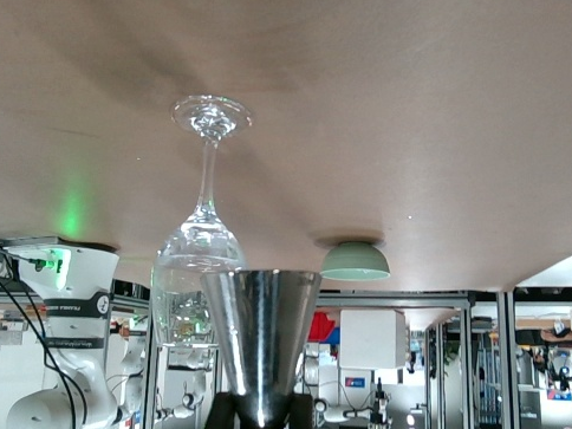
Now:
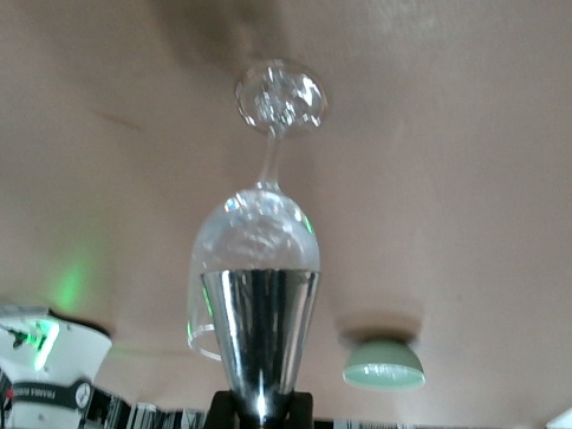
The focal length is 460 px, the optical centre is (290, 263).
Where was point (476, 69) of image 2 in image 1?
[374, 92]
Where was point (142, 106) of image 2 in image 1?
[94, 124]
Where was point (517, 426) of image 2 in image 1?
[488, 288]
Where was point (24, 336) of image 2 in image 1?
[42, 262]
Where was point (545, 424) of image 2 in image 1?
[514, 285]
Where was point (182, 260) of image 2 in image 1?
[162, 206]
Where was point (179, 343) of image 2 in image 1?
hidden
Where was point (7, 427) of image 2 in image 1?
[48, 335]
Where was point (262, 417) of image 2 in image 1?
moved
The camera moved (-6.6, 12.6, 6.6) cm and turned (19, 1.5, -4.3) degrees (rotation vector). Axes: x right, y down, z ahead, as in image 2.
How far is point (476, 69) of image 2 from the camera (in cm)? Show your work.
Match in image 1: (374, 92)
Lens distortion: small
Without the rotation = (374, 92) rotated by (-19, -1.5, 4.3) degrees = (363, 258)
Parallax in y = 258 - 69 = 189 px
Pixels from centre = 258 - 263 = -5 px
Depth = (focal length * move down - pixels from centre * move ahead) / parallax = (460 * 12.6 - (-5) * 6.6) / 189 = (5796 - (-33)) / 189 = 5829 / 189 = 30.8 cm
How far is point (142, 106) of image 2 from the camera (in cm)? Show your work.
Match in image 1: (94, 124)
Lens distortion: small
Without the rotation = (94, 124) rotated by (-19, -1.5, 4.3) degrees = (94, 266)
Parallax in y = 266 - 106 = 160 px
Pixels from centre = 266 - 263 = 3 px
Depth = (focal length * move down - pixels from centre * move ahead) / parallax = (460 * 12.6 - 3 * 6.6) / 160 = (5796 - 19.8) / 160 = 5776.2 / 160 = 36.1 cm
